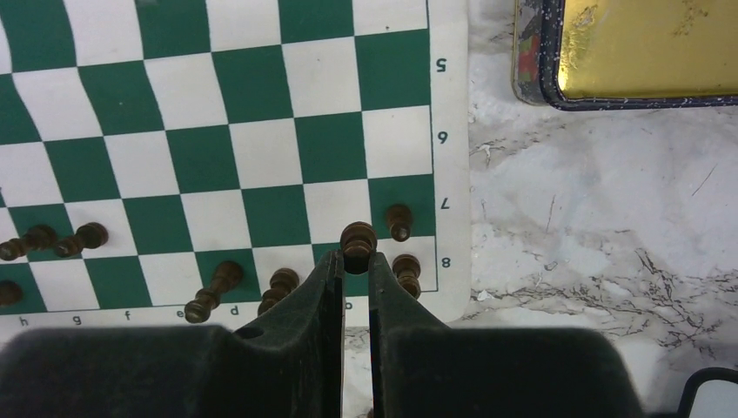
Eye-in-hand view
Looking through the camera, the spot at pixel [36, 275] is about 9.6 in away.
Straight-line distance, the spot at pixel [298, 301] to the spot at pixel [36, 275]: 9.9 in.
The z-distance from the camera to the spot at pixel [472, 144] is 8.1 in.
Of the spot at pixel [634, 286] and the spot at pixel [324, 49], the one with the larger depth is the spot at pixel [634, 286].
